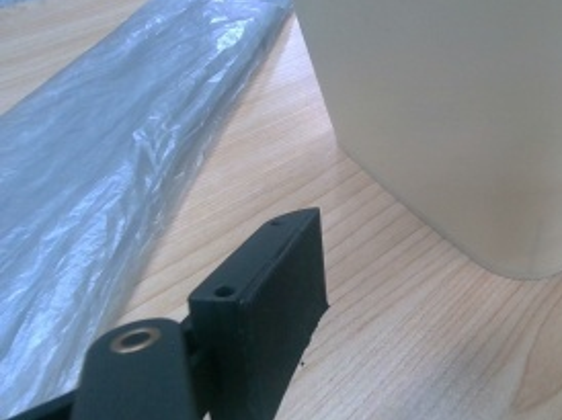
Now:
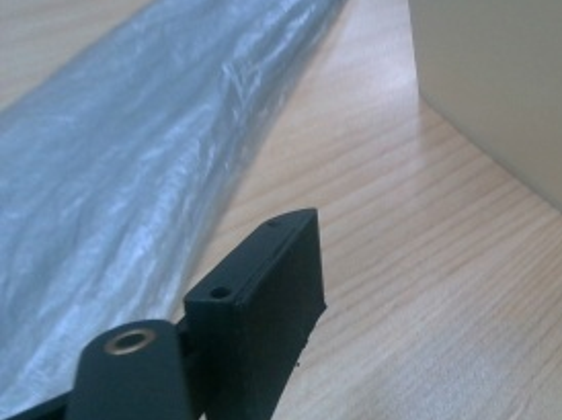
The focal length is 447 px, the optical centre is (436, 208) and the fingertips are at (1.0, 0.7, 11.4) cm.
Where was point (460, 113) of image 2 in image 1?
[374, 163]
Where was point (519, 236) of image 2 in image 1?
[430, 284]
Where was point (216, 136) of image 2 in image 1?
[125, 207]
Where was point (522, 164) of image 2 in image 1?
[431, 212]
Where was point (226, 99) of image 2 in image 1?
[137, 167]
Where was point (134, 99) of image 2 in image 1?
[43, 173]
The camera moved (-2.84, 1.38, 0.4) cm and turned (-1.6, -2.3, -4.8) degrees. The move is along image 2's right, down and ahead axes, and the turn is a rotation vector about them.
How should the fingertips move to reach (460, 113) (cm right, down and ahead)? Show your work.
In image 1: (374, 163)
Lens distortion: small
With the camera's turn undone = (374, 163) rotated by (1.6, 2.3, 4.8) degrees = (396, 146)
Parallax in x = 396 - 460 = -64 px
Pixels from centre = 396 - 436 = -40 px
Depth = (focal length · move right - pixels from centre · move ahead) / parallax = (447 · (-2.84) - (-40) · 0.4) / (-64) = (-1269.48 - (-16)) / (-64) = -1253.48 / (-64) = 19.6 cm
Right of the camera = (x - centre x) · depth / focal length = (460 - 436) · 19.6 / 447 = 1.1 cm
Down from the camera = (y - centre y) · depth / focal length = (113 - 208) · 19.6 / 447 = -4.2 cm
Offset = (right, down, depth) - fingertips = (1.1, -4.2, 19.6) - (1.0, 0.7, 11.4) = (0.1, -4.9, 8.2) cm
Between the fingers? no
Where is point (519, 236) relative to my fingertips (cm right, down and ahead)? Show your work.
In image 1: (430, 284)
Lens distortion: small
With the camera's turn undone = (430, 284) rotated by (1.6, 2.3, 4.8) degrees = (442, 271)
Parallax in x = 442 - 519 = -77 px
Pixels from centre = 442 - 436 = 6 px
Depth = (focal length · move right - pixels from centre · move ahead) / parallax = (447 · (-2.84) - 6 · 0.4) / (-77) = (-1269.48 - 2.4) / (-77) = -1271.88 / (-77) = 16.5 cm
Right of the camera = (x - centre x) · depth / focal length = (519 - 436) · 16.5 / 447 = 3.1 cm
Down from the camera = (y - centre y) · depth / focal length = (236 - 208) · 16.5 / 447 = 1.0 cm
Offset = (right, down, depth) - fingertips = (3.1, 1.0, 16.5) - (1.0, 0.7, 11.4) = (2.1, 0.3, 5.1) cm
Between the fingers? no
